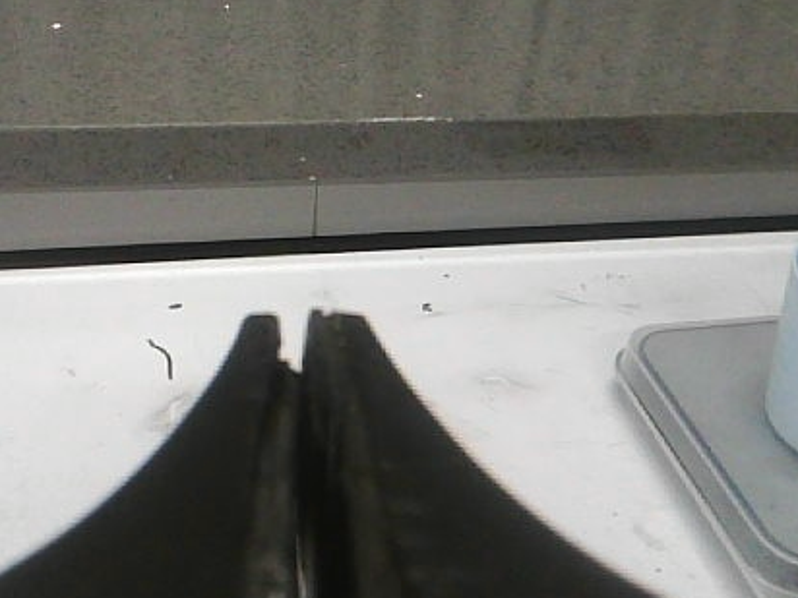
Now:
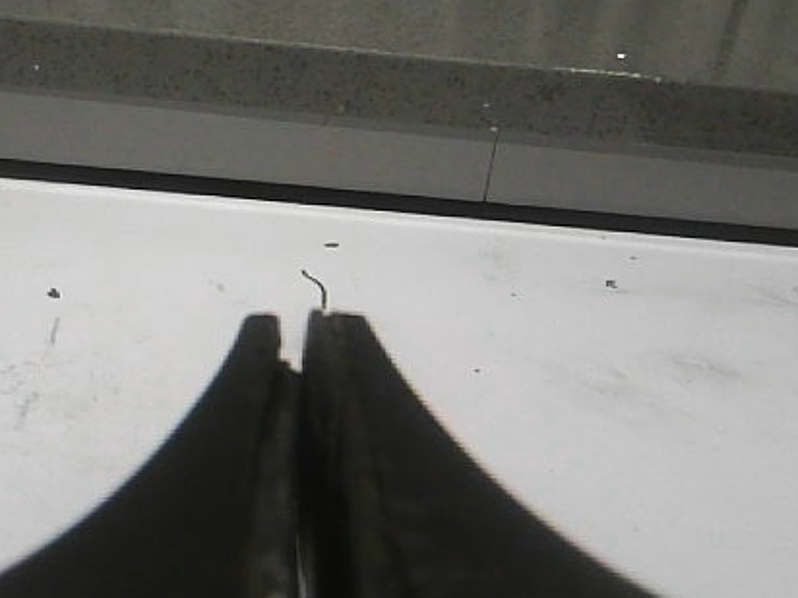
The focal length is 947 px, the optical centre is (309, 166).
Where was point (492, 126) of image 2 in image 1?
[311, 176]
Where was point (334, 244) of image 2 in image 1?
[177, 305]
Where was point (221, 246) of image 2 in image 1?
[70, 325]
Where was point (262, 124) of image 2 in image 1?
[96, 199]
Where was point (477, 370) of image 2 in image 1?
hidden
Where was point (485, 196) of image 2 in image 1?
[313, 230]
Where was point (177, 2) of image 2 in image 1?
out of view
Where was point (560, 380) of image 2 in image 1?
hidden
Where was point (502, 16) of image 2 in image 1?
[313, 58]
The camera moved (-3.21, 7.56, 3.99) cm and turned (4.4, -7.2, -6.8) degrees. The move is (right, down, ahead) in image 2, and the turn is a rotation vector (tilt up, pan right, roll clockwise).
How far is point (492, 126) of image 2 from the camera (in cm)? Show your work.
In image 1: (311, 176)
Lens distortion: small
With the camera's turn undone = (311, 176) rotated by (-4.4, 7.2, 6.8) degrees = (425, 257)
Shift in y = 257 - 126 = 131 px
Pixels from centre = 257 - 166 = 91 px
Depth = (focal length × move down - pixels from centre × move ahead) / shift = (947 × 7.56 - 91 × 3.99) / 131 = (7159.32 - 363.09) / 131 = 6796.23 / 131 = 51.9 cm
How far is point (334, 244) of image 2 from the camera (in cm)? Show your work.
In image 1: (177, 305)
Lens distortion: small
With the camera's turn undone = (177, 305) rotated by (-4.4, 7.2, 6.8) degrees = (276, 369)
Shift in y = 369 - 244 = 125 px
Pixels from centre = 369 - 166 = 203 px
Depth = (focal length × move down - pixels from centre × move ahead) / shift = (947 × 7.56 - 203 × 3.99) / 125 = (7159.32 - 809.97) / 125 = 6349.35 / 125 = 50.8 cm
